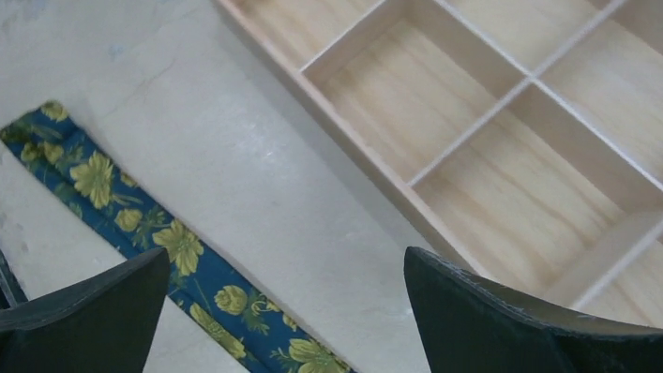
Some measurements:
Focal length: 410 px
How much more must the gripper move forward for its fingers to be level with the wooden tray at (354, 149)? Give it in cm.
13
